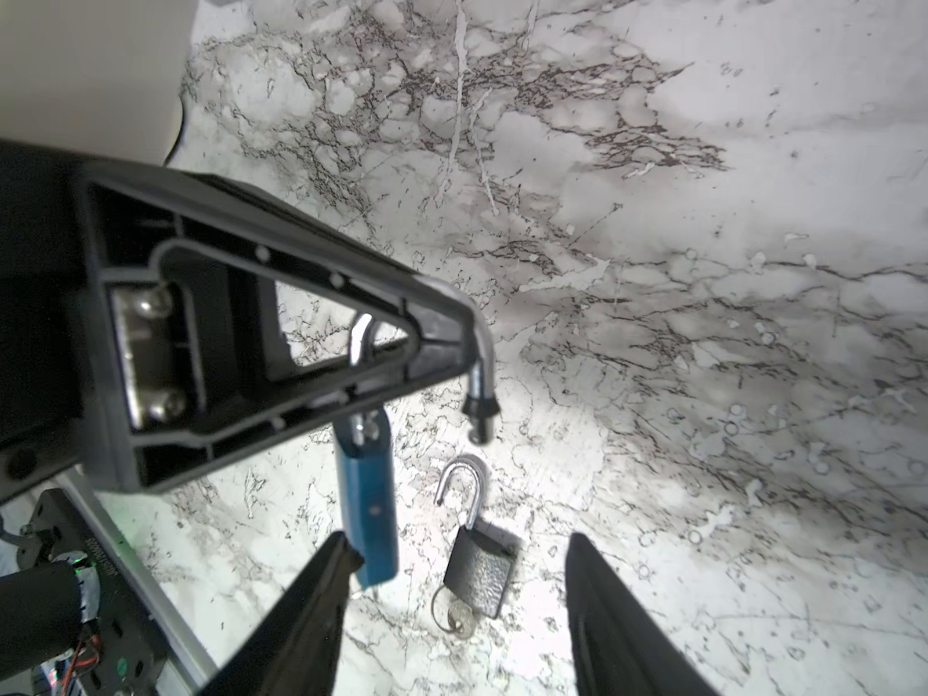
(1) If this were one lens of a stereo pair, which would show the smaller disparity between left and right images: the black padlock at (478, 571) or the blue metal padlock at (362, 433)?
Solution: the black padlock
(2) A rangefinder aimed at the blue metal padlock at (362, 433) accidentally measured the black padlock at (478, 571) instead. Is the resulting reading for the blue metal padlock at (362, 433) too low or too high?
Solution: too high
